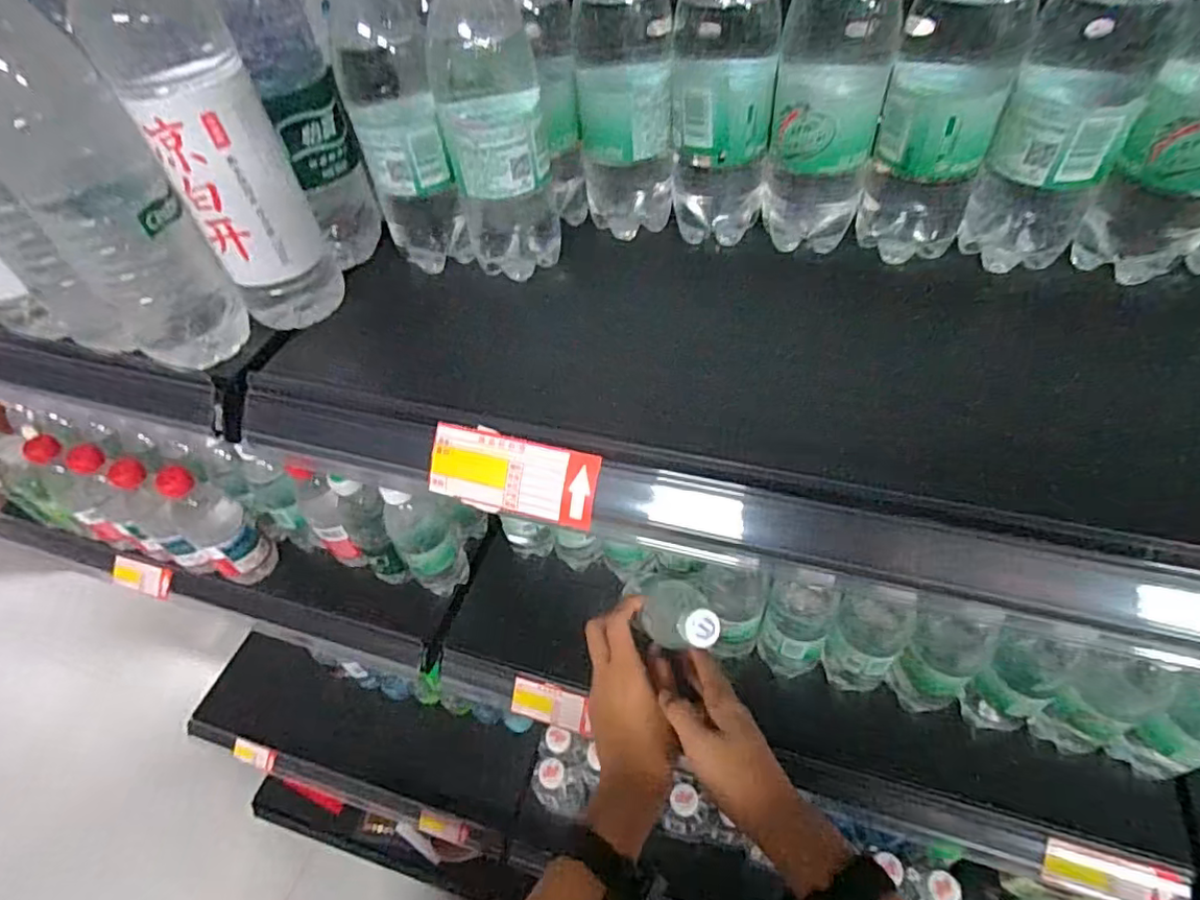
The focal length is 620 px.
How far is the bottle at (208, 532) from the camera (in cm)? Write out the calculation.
Edges: (162, 466), (264, 579)
Physical size ≈ 17.1 cm
Apparent size = √((264 − 162)² + (579 − 466)²) = 152 px
Depth = focal length × physical size ÷ apparent size = 620 × 17.1 ÷ 152 = 69.8 cm
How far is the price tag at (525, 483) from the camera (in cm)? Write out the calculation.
Edges: (430, 458), (595, 493)
Physical size ≈ 8.8 cm
Apparent size = √((595 − 430)² + (493 − 458)²) = 169 px
Depth = focal length × physical size ÷ apparent size = 620 × 8.8 ÷ 169 = 32.3 cm
